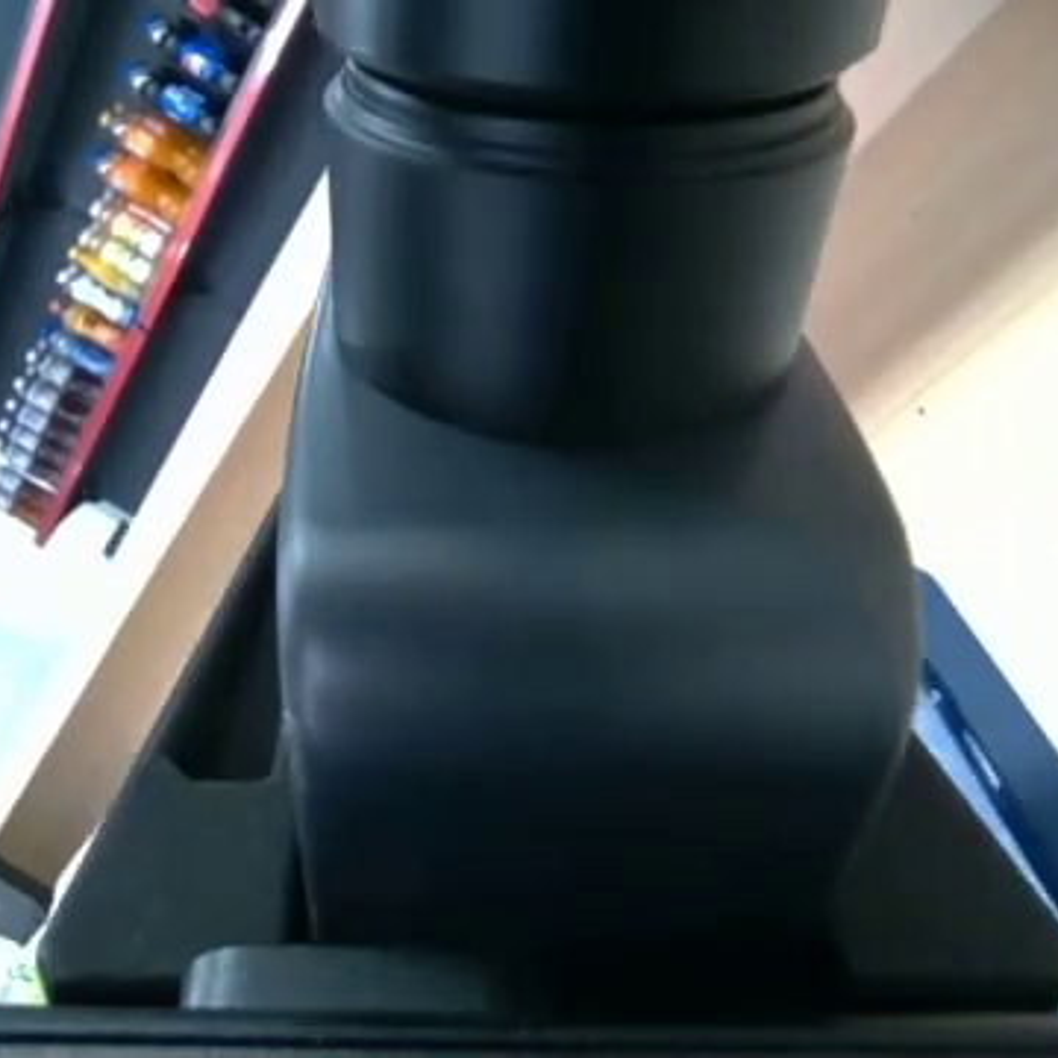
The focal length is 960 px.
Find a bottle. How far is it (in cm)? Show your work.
Location: (177, 98)
Edges: (124, 74), (219, 122)
Size in pixels = √((219 - 124)² + (122 - 74)²) = 106 px
Actual size ≈ 20.2 cm
Depth = focal length × actual size / size in pixels = 960 × 20.2 / 106 = 182.9 cm
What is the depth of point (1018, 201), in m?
0.296
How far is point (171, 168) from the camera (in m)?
1.926
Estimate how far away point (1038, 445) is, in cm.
24.7
